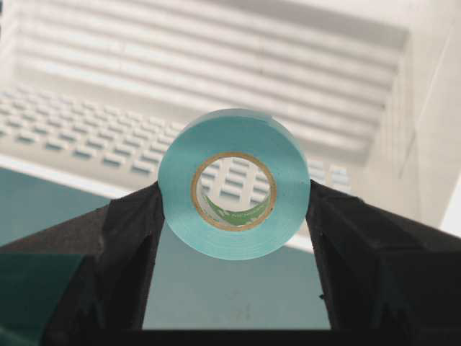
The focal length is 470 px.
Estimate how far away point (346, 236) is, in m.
0.114
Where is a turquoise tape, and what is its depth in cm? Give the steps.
Position in the image: (234, 137)
Edges: (220, 110), (249, 259)
Size in pixels = √((249 − 220)² + (259 − 110)²) = 152 px
Real size ≈ 5.3 cm
Distance = focal length × real size ÷ size in pixels = 470 × 5.3 ÷ 152 = 16.4 cm
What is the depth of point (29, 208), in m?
0.363
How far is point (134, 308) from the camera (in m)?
0.122
